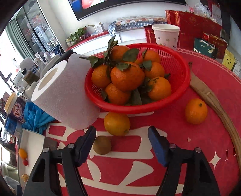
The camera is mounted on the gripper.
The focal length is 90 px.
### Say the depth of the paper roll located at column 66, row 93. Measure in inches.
3.9 in

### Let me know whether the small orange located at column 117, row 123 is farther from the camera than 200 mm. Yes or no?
no

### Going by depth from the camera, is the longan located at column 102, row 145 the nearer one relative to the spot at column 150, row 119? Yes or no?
yes

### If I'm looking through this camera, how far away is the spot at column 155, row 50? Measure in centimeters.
16.5 cm

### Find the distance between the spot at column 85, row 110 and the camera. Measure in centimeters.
13.4 cm

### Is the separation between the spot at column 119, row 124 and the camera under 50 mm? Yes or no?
no

